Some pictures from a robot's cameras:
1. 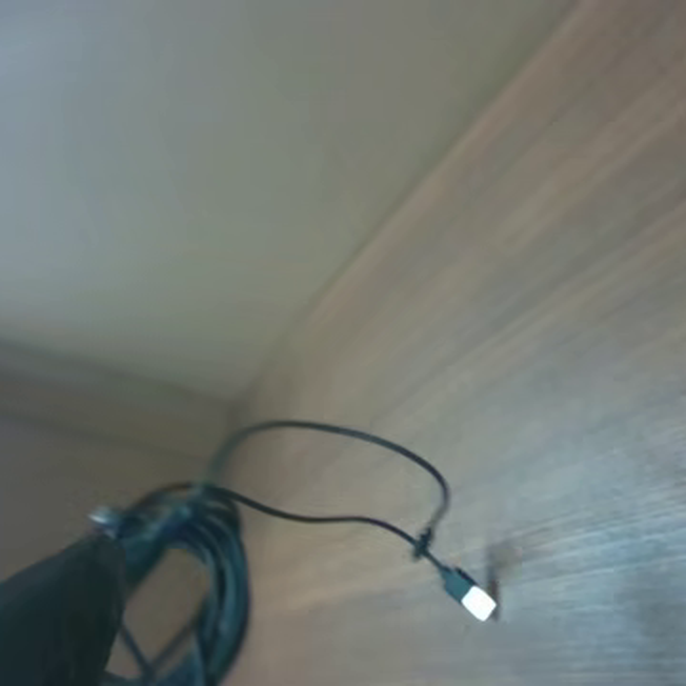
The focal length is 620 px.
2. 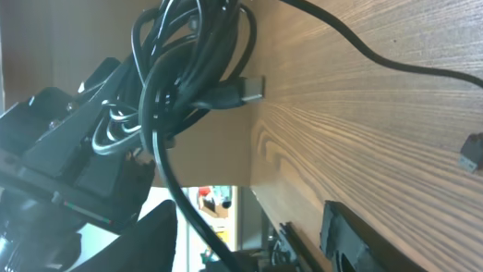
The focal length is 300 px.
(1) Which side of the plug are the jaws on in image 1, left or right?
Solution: Left.
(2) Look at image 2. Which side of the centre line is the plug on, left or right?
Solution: Right.
